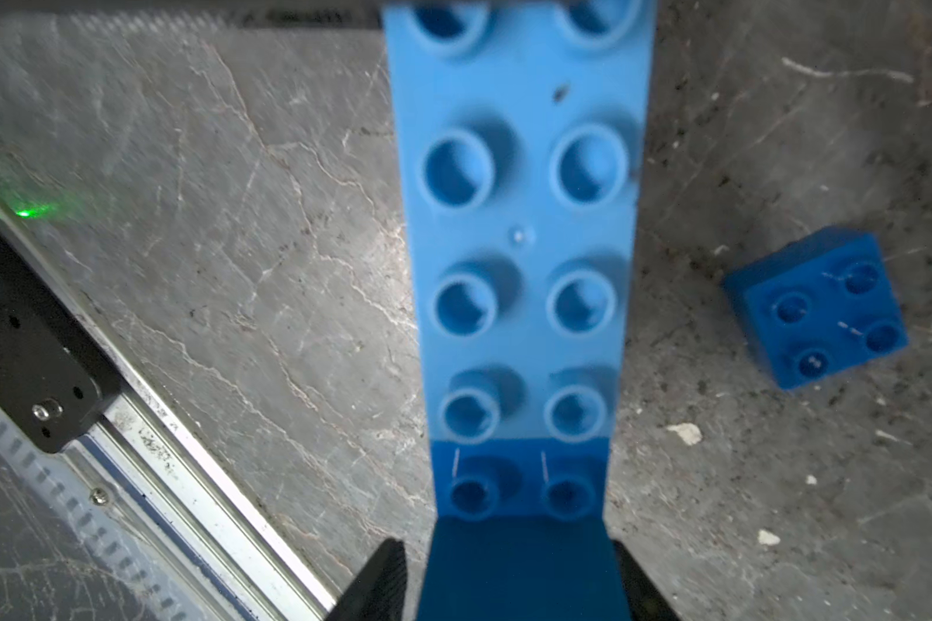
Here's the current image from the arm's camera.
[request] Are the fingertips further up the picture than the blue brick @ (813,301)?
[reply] no
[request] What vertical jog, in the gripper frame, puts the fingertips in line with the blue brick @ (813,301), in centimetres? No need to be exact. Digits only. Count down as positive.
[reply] -5
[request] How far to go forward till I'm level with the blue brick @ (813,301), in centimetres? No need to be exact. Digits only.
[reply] 4
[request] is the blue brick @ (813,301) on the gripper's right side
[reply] yes
